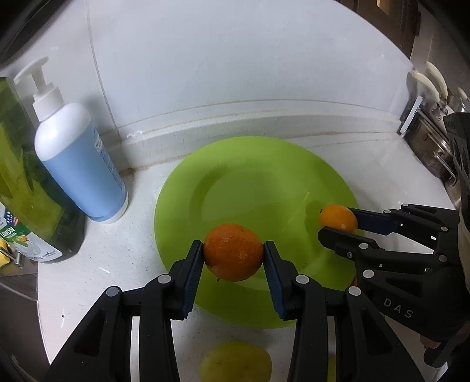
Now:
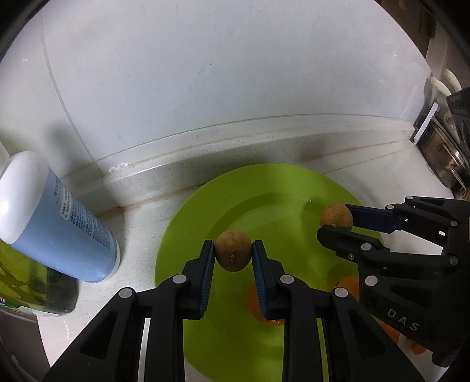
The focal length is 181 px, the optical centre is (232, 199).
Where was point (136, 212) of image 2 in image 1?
[144, 172]
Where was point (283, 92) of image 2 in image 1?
[263, 81]
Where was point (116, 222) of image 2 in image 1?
[127, 180]
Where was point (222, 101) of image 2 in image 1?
[216, 87]
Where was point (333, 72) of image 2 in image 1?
[305, 64]
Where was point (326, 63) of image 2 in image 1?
[298, 57]
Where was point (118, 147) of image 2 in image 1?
[136, 117]
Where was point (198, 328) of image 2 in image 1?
[186, 252]
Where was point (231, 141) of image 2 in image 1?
[222, 117]
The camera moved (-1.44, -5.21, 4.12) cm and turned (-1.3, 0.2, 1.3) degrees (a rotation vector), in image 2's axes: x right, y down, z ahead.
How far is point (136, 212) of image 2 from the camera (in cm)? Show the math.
Match in image 1: (144, 172)
Lens distortion: too large to triangulate
Depth ≈ 17.5 cm
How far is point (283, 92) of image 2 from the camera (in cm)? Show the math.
Match in image 1: (263, 81)
Lens distortion: too large to triangulate
Depth ≈ 14.8 cm
